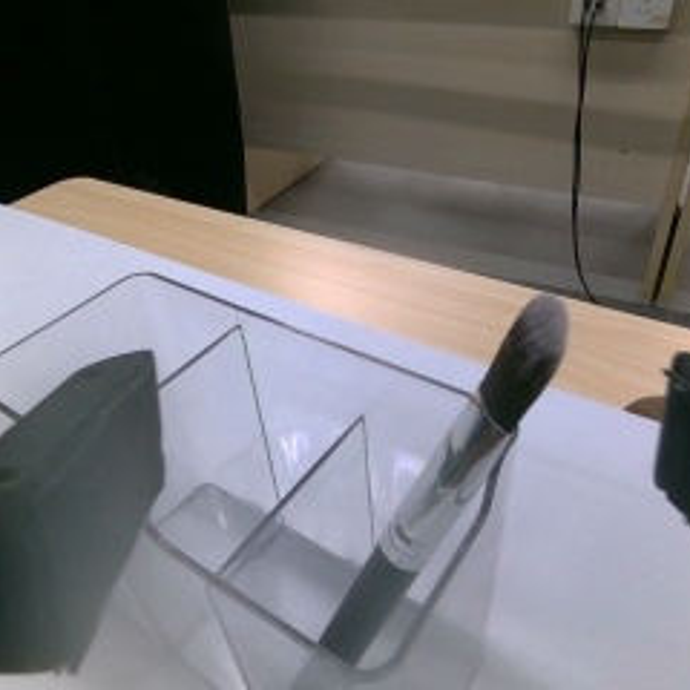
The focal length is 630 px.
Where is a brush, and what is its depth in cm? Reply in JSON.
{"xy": [464, 444], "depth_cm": 12.9}
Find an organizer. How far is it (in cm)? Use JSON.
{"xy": [176, 375], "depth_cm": 16.4}
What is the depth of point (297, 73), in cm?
151.3
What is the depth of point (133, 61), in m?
1.011
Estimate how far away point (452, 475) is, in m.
0.131
